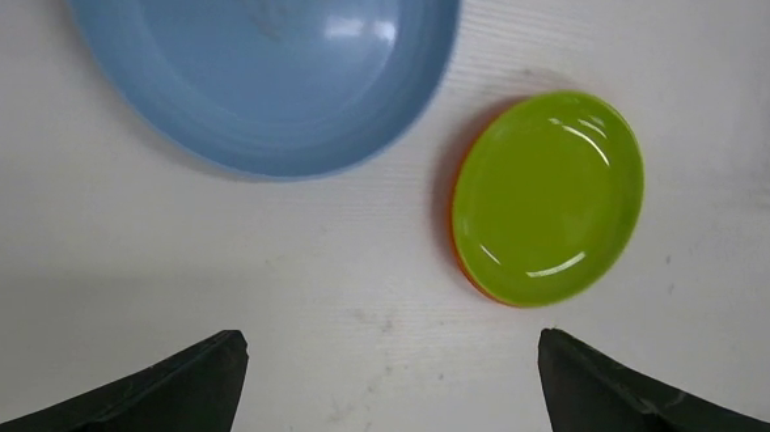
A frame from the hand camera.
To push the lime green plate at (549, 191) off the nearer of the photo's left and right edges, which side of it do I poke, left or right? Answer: left
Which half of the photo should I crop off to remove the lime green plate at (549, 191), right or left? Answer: right
